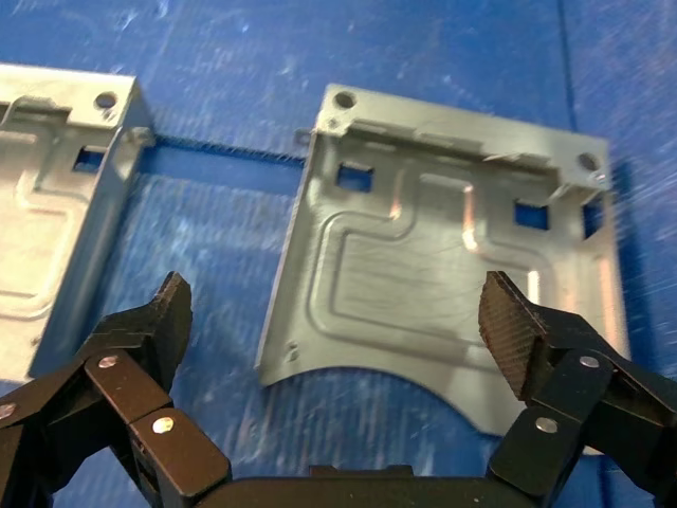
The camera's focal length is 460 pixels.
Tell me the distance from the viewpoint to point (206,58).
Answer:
0.178 m.
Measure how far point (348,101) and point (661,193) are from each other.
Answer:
0.100 m.
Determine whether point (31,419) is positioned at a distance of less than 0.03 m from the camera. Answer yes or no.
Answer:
No.
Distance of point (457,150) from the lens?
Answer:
0.155 m.
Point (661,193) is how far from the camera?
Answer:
0.147 m.
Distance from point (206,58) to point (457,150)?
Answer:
0.103 m.
